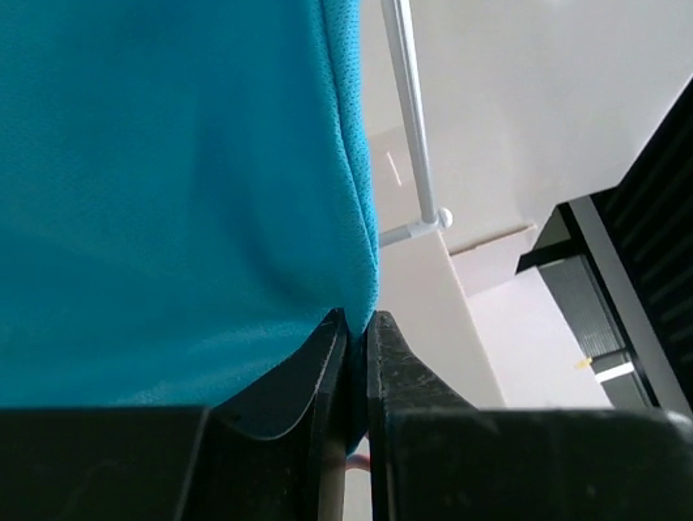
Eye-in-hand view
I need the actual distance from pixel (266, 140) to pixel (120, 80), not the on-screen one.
~54 millimetres.

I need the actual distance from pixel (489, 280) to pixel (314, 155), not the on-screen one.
~2031 millimetres.

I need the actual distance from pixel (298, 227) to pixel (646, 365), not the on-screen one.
~4043 millimetres.

